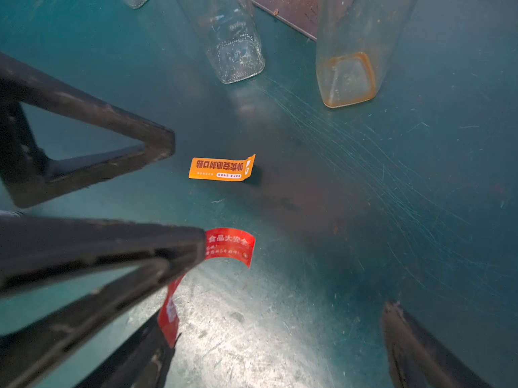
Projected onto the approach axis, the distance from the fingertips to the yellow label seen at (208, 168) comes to 15.4cm.
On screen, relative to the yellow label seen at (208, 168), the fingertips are lower.
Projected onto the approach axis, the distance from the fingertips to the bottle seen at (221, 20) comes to 17.1cm.
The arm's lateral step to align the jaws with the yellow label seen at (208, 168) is 6.9cm left.
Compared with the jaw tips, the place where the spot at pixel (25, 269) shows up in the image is higher.
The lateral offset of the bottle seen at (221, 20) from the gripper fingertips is 4.7cm left.
